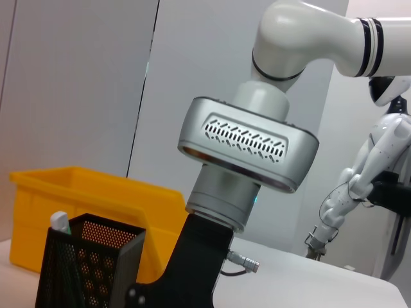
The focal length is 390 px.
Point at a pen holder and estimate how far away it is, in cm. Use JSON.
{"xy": [87, 266], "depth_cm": 35.5}
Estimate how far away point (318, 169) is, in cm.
253.1
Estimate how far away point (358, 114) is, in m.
2.451
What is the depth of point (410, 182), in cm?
190.2
